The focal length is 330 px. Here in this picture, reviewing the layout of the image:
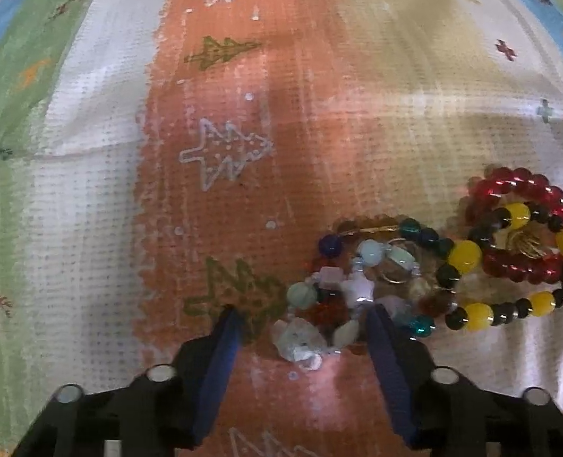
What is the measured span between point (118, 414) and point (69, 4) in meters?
0.30

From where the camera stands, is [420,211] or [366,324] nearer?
[366,324]

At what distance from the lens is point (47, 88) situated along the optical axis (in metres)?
0.15

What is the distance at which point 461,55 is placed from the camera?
15.8cm

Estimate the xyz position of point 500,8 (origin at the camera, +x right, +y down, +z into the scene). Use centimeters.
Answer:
(18.2, -19.0, 18.2)

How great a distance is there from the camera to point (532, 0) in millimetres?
199

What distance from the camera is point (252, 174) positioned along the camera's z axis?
0.14 meters

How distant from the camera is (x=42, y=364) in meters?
0.11

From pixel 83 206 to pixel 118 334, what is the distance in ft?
0.20

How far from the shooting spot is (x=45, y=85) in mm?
153

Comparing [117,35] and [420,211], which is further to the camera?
[117,35]

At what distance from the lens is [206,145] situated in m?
0.14

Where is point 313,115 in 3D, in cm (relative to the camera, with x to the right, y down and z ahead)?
(1.5, -5.3, 14.7)

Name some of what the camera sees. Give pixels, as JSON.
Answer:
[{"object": "multicoloured mixed-bead bracelet", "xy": [371, 277]}]

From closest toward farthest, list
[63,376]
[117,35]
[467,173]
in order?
[63,376]
[467,173]
[117,35]

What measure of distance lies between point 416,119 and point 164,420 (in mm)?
160

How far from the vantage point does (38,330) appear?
0.374 feet

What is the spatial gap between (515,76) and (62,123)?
10.87 inches
